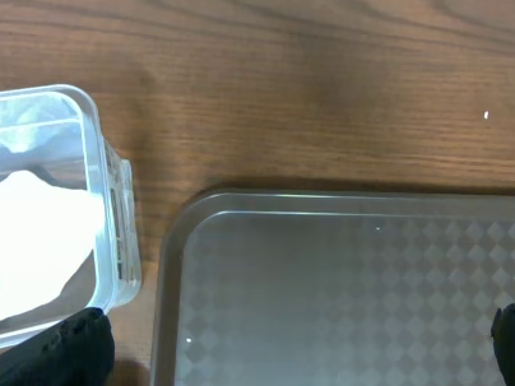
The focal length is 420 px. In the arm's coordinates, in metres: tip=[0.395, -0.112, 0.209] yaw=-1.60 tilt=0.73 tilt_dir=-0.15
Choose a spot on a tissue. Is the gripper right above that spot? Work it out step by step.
Tissue: at (12, 233)
Where the gripper would land: (264, 307)
Error right in the picture ≈ -0.176 m
Error up in the picture ≈ 0.047 m
Picture right, in the arm's axes = (cos(yaw), sin(yaw)) = (cos(-1.60), sin(-1.60)) = (-0.029, -1.000)
Picture up, in the arm's axes = (-sin(yaw), cos(yaw)) = (1.000, -0.029)
Move = error right · picture right + error up · picture up = -0.176 · (-0.029, -1.000) + 0.047 · (1.000, -0.029) = (0.052, 0.175) m
Goal = tip + move = (0.395, -0.112) + (0.052, 0.175) = (0.447, 0.063) m
Length of the move = √(0.052² + 0.175²) = 0.183 m
Lined up (within 0.02 m)? 0.183 ≥ 0.02, so no
